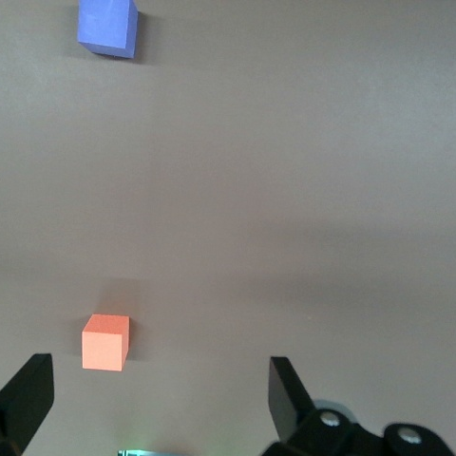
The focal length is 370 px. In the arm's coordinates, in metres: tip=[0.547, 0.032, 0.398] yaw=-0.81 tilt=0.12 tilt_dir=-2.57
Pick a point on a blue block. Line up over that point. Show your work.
Blue block: at (106, 21)
Spot straight below the gripper: (184, 208)
Gap right in the image ≈ -0.087 m
Gap up in the image ≈ 0.239 m
Image right, in the arm's axes = (cos(yaw), sin(yaw)) = (cos(-0.81), sin(-0.81)) = (0.689, -0.724)
Image up, in the arm's axes = (-sin(yaw), cos(yaw)) = (0.724, 0.689)
Move = gap right × image right + gap up × image up = -0.087 × (0.689, -0.724) + 0.239 × (0.724, 0.689) = (0.113, 0.228) m
Goal = tip + move = (0.547, 0.032) + (0.113, 0.228) = (0.660, 0.260) m
Length of the move = √(0.113² + 0.228²) = 0.254 m
Lined up to begin with (within 0.02 m)? 0.254 ≥ 0.02, so no
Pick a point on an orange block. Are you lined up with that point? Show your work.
Orange block: at (104, 332)
Spot straight below the gripper: (184, 208)
Gap right in the image ≈ -0.120 m
Gap up in the image ≈ -0.178 m
Image right, in the arm's axes = (cos(yaw), sin(yaw)) = (cos(-0.81), sin(-0.81)) = (0.689, -0.724)
Image up, in the arm's axes = (-sin(yaw), cos(yaw)) = (0.724, 0.689)
Move = gap right × image right + gap up × image up = -0.120 × (0.689, -0.724) + (-0.178) × (0.724, 0.689) = (-0.212, -0.036) m
Goal = tip + move = (0.547, 0.032) + (-0.212, -0.036) = (0.335, -0.004) m
Length of the move = √((-0.212)² + (-0.036)²) = 0.215 m
Lined up (within 0.02 m)? 0.215 ≥ 0.02, so no
